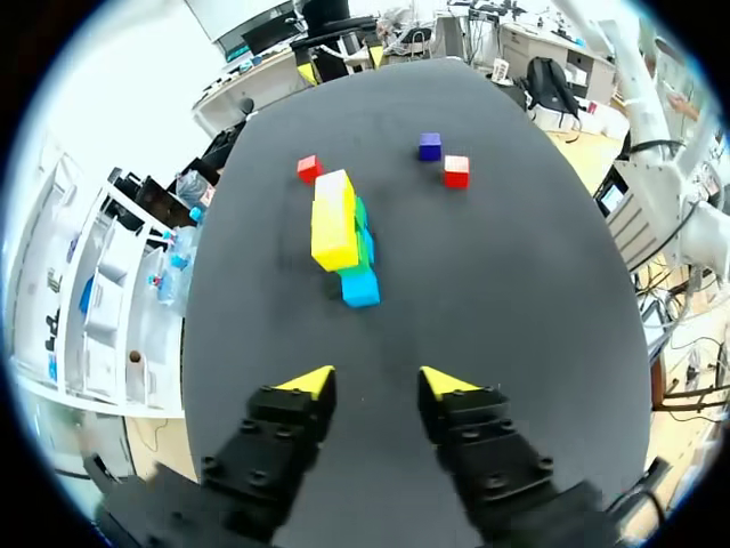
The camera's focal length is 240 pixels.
Question: Please report the distance between the lens and point 356,311. Measure in millimetres.
Answer: About 258 millimeters

Question: Report the depth value at point 452,233. Measure in millimetres.
Answer: About 264 millimeters

Question: Say which is nearer to the lens: point 302,225 or point 359,402.
Answer: Point 359,402

Question: What is the depth value of point 277,190, in millimetres?
Answer: About 367 millimeters

Question: what is distance of point 280,86 to the camera
Measure in millimetres.
Answer: About 2106 millimeters

Question: Roughly how far is point 277,190 from point 356,311 in the actual scene, in millimetres?
Answer: About 261 millimeters

Question: Depth estimate for point 398,293, please. Measure in millimetres.
Answer: About 254 millimeters

